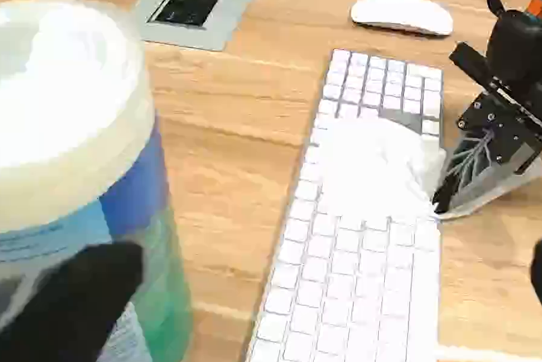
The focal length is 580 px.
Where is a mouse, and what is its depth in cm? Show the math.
Pixel: (403, 13)
Edges: (353, 5), (452, 21)
Size in the image = √((452 - 353)² + (21 - 5)²) = 100 px
Physical size ≈ 11.1 cm
Distance = focal length × physical size / size in the image = 580 × 11.1 / 100 = 64.4 cm
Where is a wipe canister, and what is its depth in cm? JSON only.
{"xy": [12, 130], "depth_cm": 19.3}
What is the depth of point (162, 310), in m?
0.281
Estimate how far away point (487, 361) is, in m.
0.359
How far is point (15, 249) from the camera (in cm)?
19.6
